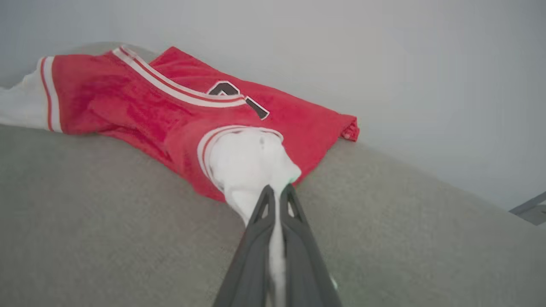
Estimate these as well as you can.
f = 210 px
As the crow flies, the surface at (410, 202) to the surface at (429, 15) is 25.5 cm.
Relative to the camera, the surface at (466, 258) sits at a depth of 22.5 cm.
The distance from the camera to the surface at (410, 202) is 26.6 cm.
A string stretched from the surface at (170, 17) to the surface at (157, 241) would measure 47.9 cm.
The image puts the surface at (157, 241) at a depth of 20.2 cm.
